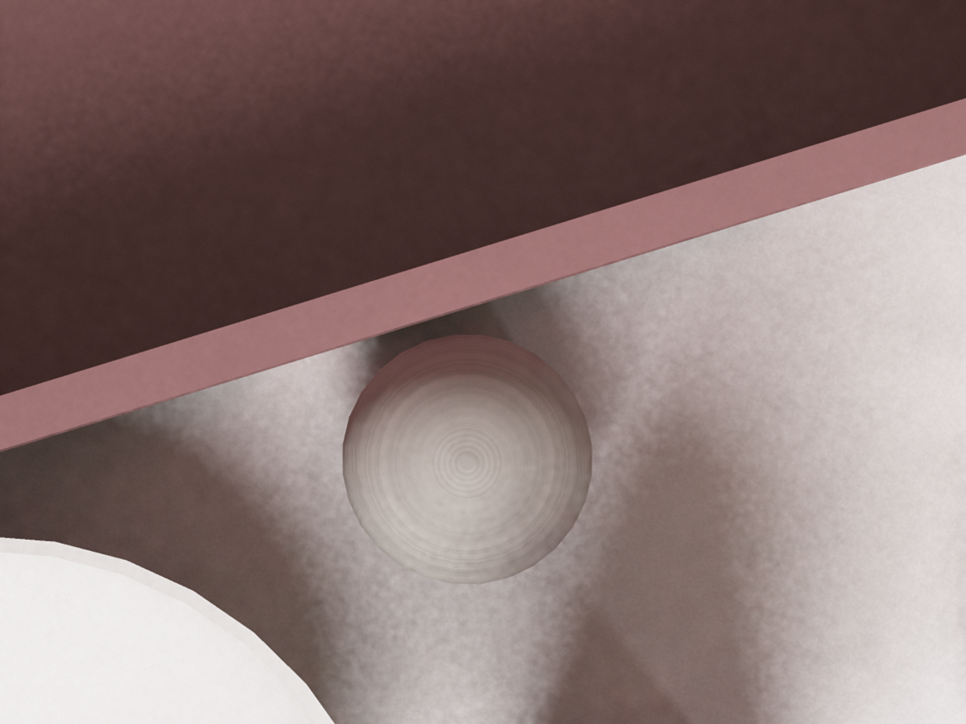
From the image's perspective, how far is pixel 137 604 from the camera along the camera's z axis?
76.3 centimetres

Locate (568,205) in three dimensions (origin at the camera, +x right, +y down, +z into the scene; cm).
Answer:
(1.9, -3.4, 79.5)

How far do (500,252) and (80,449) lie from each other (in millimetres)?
125

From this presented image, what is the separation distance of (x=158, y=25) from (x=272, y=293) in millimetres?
64

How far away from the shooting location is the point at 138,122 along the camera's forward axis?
795 millimetres

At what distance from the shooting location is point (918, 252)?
79.9cm

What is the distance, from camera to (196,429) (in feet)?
2.62

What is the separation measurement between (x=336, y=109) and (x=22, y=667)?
0.14m

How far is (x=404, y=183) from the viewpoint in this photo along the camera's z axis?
0.80 meters

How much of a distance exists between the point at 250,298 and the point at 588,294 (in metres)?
0.07

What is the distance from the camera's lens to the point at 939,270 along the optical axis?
79.9 cm

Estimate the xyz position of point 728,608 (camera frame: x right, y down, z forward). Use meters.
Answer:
(0.054, 0.054, 0.799)

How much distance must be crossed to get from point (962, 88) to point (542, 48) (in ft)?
0.30

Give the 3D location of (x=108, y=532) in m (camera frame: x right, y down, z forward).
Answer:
(-0.082, 0.037, 0.799)

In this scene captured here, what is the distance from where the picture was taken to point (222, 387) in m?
0.80

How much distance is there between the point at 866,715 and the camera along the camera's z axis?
800 mm

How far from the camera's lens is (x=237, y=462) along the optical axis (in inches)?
31.45
